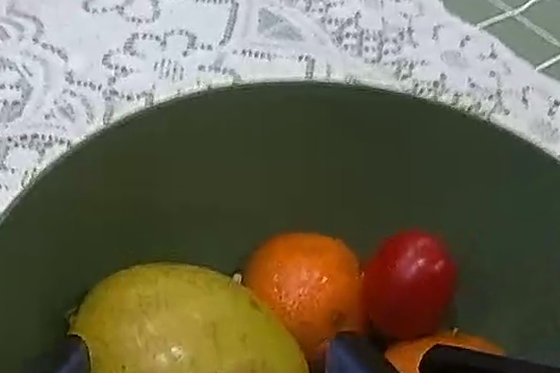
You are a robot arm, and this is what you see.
Which horizontal direction does the large yellow-green mango take toward the red tomato at pixel (409, 281) in this image, right or left? Format: JSON
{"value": "right"}
Seen from the wrist camera, is moving the green bowl at pixel (409, 148) toward the large yellow-green mango a move to the right or to the left? Format: JSON
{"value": "left"}
Is the red tomato at pixel (409, 281) over 6 cm wide? Format: JSON
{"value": false}
Judging by the image, which way, down or up, should the large yellow-green mango go to reach the red tomato at pixel (409, 281)? Format: JSON
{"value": "up"}
On screen, must the large yellow-green mango move down or up to reach the green bowl at pixel (409, 148)? Format: JSON
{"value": "up"}
